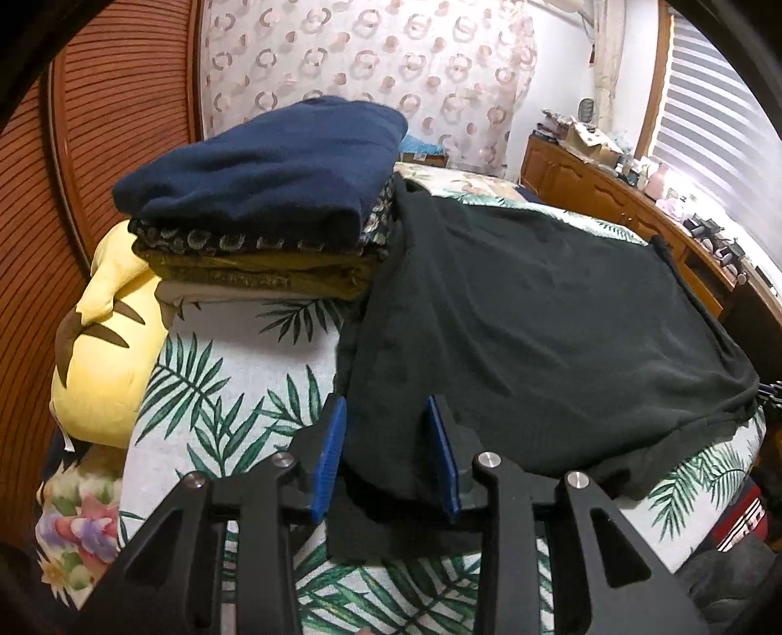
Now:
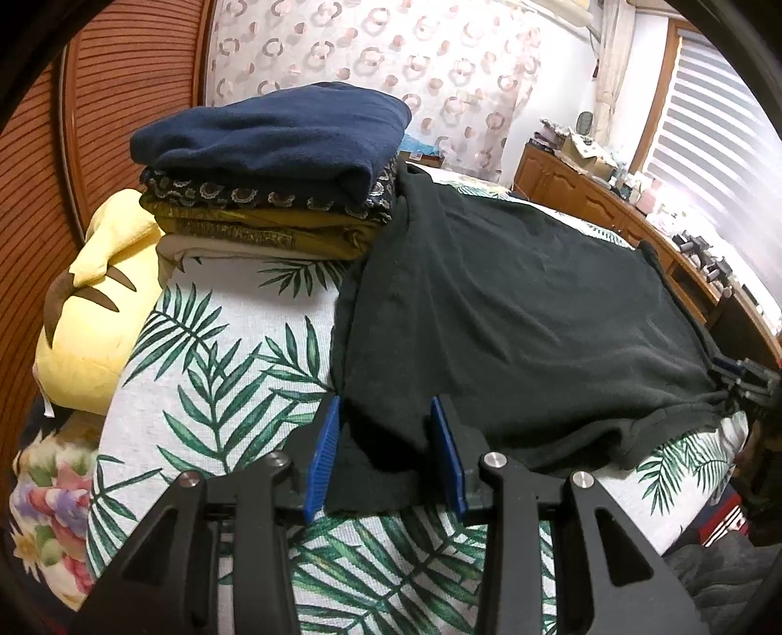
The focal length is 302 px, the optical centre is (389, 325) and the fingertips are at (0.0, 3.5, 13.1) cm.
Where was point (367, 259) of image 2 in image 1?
[368, 297]
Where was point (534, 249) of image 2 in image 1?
[542, 261]
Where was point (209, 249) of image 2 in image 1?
[207, 295]
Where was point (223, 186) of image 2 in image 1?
[210, 233]
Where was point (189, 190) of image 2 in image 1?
[177, 240]
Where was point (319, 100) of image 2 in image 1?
[308, 124]
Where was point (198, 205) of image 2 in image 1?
[188, 253]
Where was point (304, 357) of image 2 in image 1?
[307, 411]
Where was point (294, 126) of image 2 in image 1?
[277, 162]
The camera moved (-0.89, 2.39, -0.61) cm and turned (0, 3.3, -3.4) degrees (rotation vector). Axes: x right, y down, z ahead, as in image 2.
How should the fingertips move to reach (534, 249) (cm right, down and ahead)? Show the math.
In image 1: (542, 261)
Lens distortion: too large to triangulate
Estimated depth ≈ 26.2 cm
Right of the camera ≈ 14.2 cm
Down from the camera ≈ -7.3 cm
From the fingertips = (right, down, depth) - fingertips = (14.2, -7.3, 26.2) - (0.0, 3.5, 13.1) = (14.2, -10.8, 13.1) cm
Would the fingertips close on that exact spot? no
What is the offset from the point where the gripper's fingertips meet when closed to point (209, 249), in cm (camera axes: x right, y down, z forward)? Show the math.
In image 1: (207, 295)
Lens distortion: too large to triangulate
Estimated depth ≈ 17.8 cm
Right of the camera ≈ -12.5 cm
Down from the camera ≈ -5.2 cm
From the fingertips = (right, down, depth) - fingertips = (-12.5, -5.2, 17.8) - (0.0, 3.5, 13.1) = (-12.5, -8.7, 4.7) cm
Would the fingertips close on that exact spot? no
